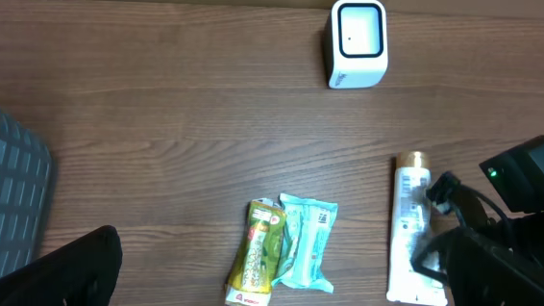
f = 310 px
Operator: In which direction and by how much should the end effector translate sideways to align with the teal packet?
a: right by 0.044 metres b: left by 0.044 metres
Robot: a: right by 0.044 metres
Operator: What distance lies between the grey plastic basket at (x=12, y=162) and the tips of the gripper?
a: 0.212 metres b: 0.367 metres
Robot: b: 0.367 metres
Operator: gripper pushed 0.1 metres where it points... still short of the teal packet?
a: Yes b: No
Robot: a: Yes
